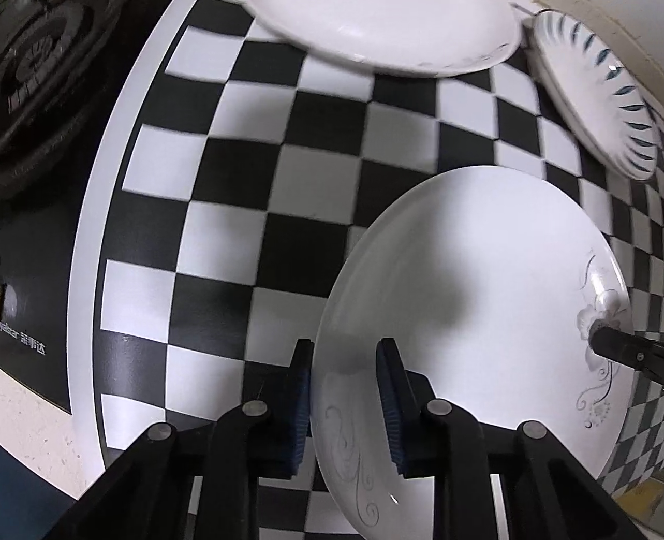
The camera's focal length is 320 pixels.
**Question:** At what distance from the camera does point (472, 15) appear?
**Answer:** 184 millimetres, roughly.

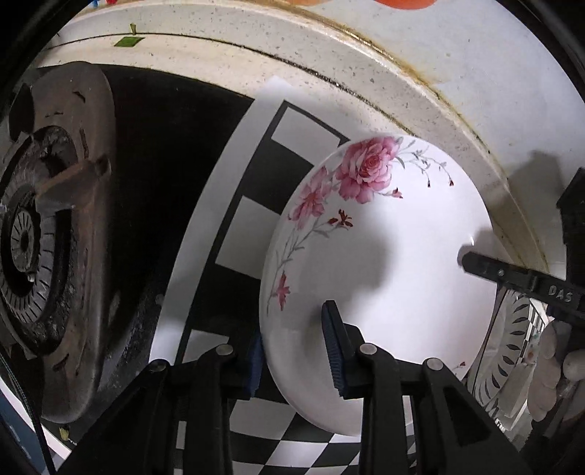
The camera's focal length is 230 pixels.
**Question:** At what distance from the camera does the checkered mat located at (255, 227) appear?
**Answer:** 120 millimetres, roughly.

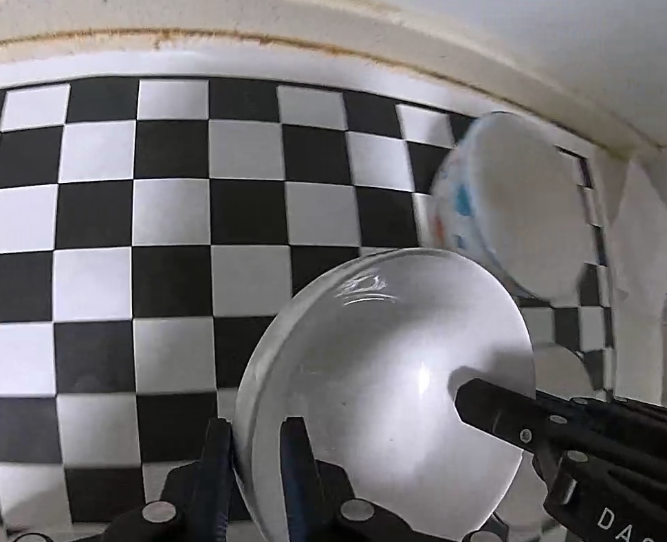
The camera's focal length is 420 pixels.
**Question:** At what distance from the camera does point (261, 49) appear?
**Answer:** 277 millimetres, roughly.

